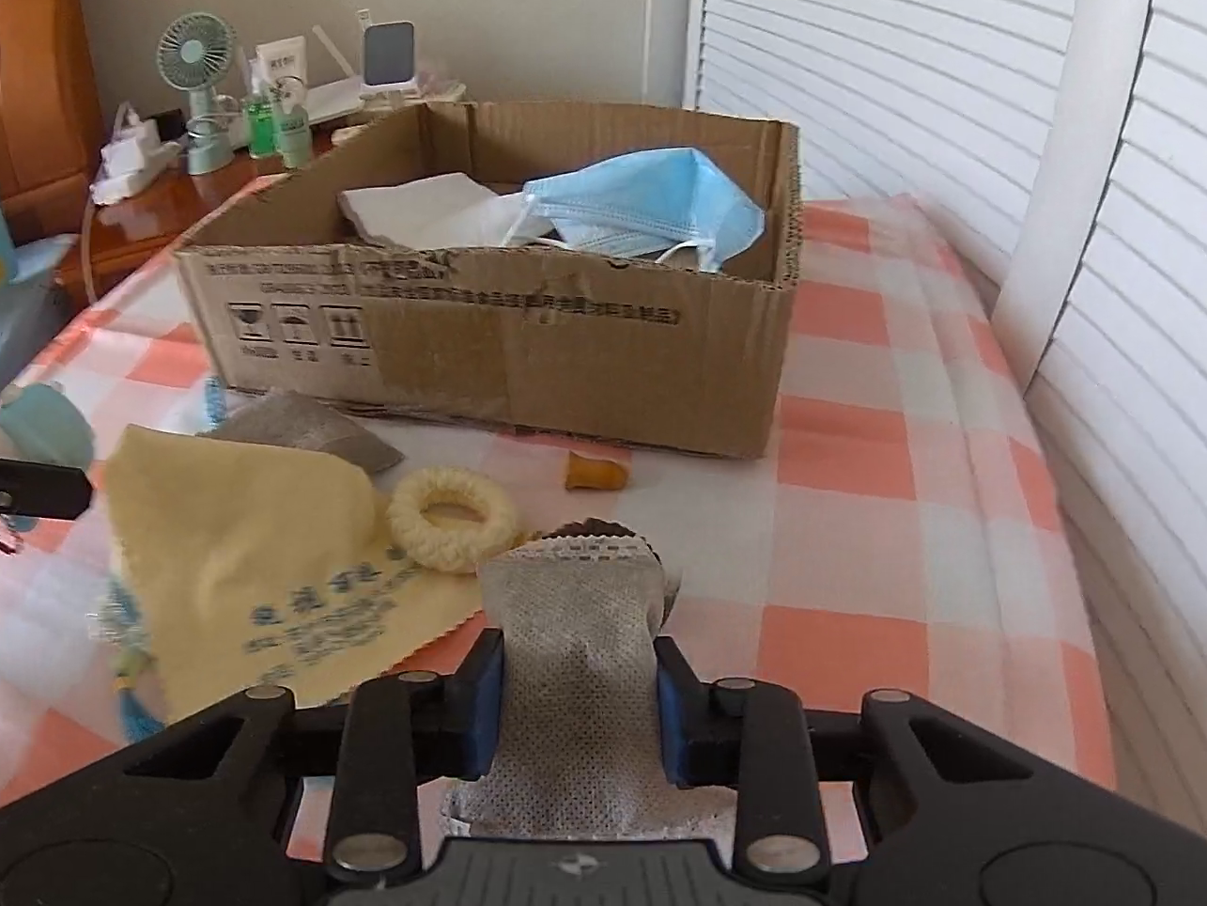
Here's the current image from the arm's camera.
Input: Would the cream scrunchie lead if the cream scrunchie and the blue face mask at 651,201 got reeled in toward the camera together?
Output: yes
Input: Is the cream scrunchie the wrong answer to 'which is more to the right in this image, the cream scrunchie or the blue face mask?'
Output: yes
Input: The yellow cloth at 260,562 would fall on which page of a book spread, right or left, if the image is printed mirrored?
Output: right
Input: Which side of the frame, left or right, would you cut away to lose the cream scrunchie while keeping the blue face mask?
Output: left
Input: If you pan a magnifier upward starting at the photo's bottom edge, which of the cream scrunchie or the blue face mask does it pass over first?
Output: the cream scrunchie
